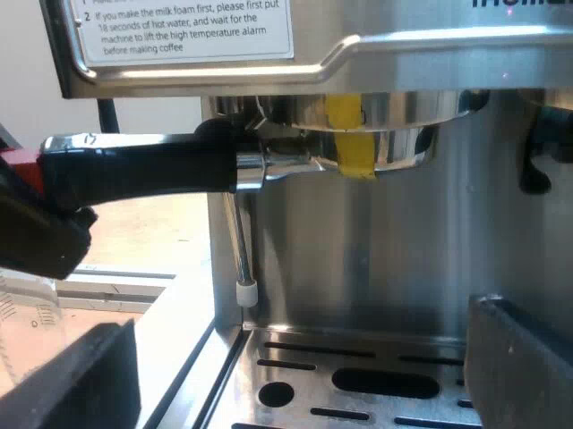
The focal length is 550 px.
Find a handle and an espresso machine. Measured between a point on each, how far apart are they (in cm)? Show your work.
Handle: at (84, 176), depth: about 21.1 cm
Espresso machine: at (382, 158), depth: about 21.9 cm
Offset across the image: about 11.6 cm
Depth offset = 21.9 - 21.1 = 0.8 cm
Straight-line distance = sqrt(offset across the image^2 + depth offset^2) = sqrt(11.6^2 + 0.8^2) = 11.6 cm
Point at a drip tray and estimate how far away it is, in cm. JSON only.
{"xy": [291, 380], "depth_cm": 30.0}
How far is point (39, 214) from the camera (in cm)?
19.8
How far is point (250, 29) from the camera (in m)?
0.163
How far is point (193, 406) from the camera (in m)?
0.291
